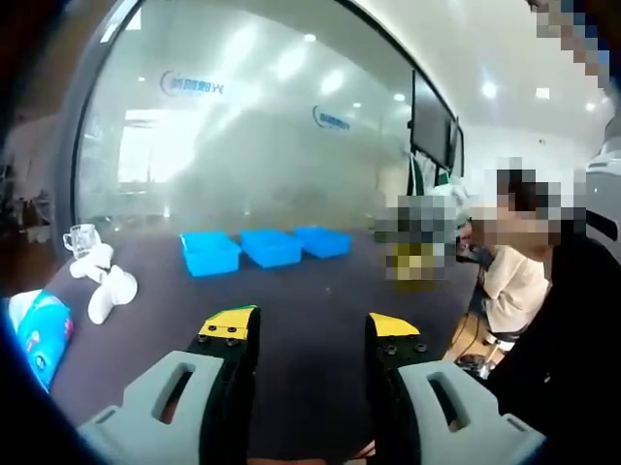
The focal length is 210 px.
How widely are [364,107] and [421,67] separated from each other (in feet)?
4.021

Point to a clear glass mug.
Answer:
(81, 238)

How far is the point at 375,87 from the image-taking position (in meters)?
1.038

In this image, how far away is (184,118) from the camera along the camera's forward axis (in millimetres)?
505

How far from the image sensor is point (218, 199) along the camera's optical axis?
65.6cm

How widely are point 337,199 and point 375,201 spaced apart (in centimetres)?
33.5

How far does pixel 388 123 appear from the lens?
1.168m

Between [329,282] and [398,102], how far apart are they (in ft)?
4.607

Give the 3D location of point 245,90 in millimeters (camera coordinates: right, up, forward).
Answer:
(-259, 501, 608)

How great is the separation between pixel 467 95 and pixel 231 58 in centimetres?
254.9

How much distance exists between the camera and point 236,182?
2.247ft

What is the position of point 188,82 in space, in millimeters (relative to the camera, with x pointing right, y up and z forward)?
(-432, 486, 466)

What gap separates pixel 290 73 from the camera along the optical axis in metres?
0.693

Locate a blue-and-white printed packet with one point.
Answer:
(41, 334)

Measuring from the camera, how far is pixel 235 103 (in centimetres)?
60.0

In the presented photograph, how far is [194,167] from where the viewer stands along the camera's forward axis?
0.574 metres

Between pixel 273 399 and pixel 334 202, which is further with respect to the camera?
pixel 334 202

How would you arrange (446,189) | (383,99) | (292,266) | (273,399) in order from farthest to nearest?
1. (383,99)
2. (292,266)
3. (446,189)
4. (273,399)

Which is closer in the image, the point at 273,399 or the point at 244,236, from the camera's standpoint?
the point at 273,399
